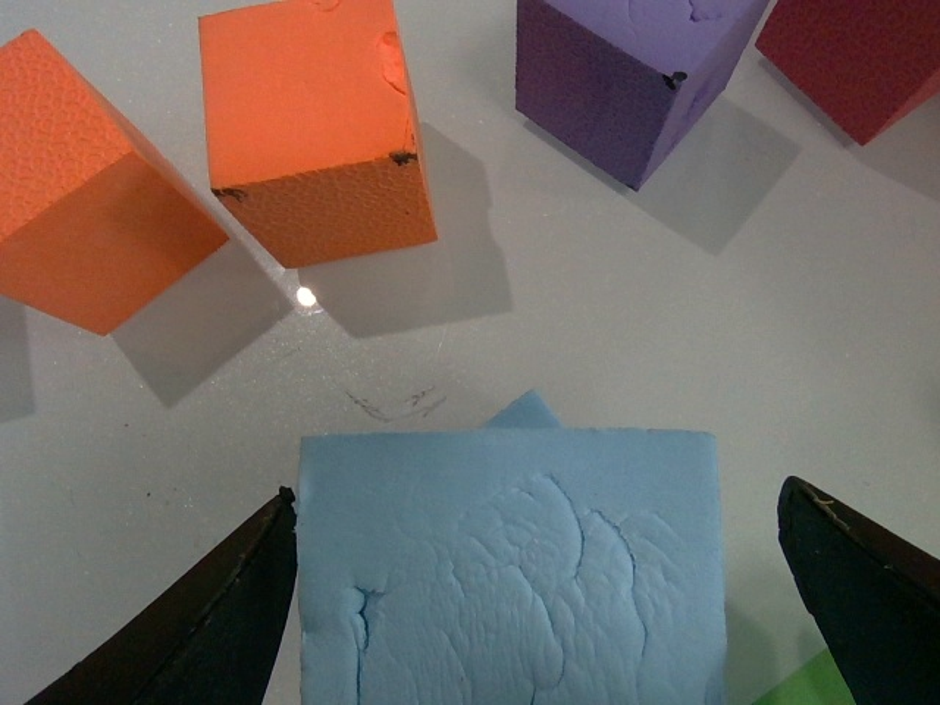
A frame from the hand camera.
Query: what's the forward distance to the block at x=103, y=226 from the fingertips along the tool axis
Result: About 9.7 centimeters
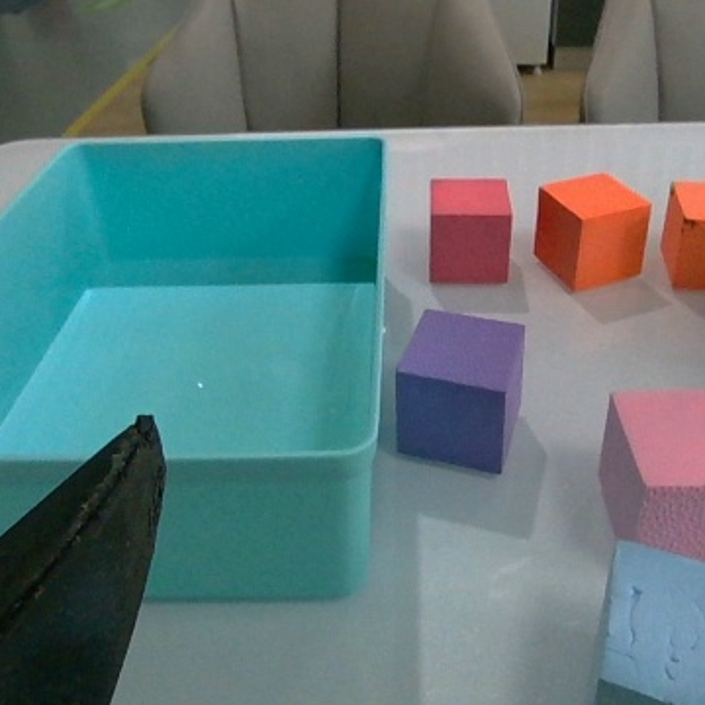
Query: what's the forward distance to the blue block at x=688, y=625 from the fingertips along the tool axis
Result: About 9.3 centimeters
